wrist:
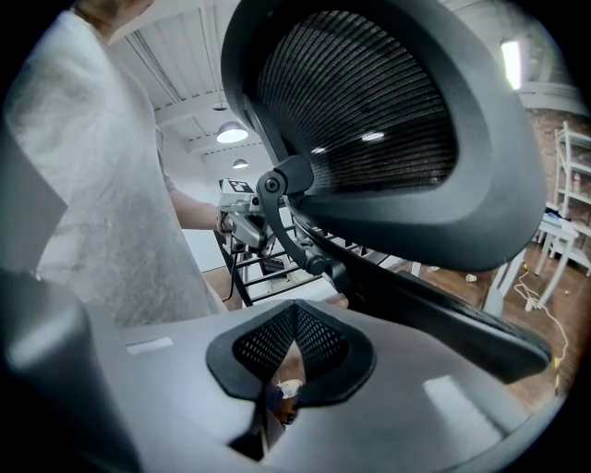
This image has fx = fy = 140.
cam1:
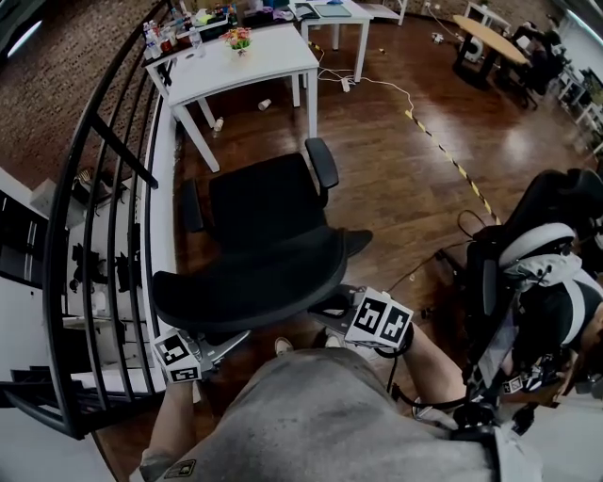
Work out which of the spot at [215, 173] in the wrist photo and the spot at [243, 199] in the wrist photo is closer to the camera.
The spot at [243, 199] in the wrist photo
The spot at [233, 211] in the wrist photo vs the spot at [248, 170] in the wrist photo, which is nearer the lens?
The spot at [233, 211] in the wrist photo
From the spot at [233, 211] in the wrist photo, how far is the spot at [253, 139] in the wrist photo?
18.7 ft
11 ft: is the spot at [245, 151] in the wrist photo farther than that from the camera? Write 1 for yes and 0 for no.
1
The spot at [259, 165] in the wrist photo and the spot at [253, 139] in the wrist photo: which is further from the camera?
The spot at [259, 165] in the wrist photo
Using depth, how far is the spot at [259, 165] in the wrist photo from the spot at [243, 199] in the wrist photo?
19.6 ft
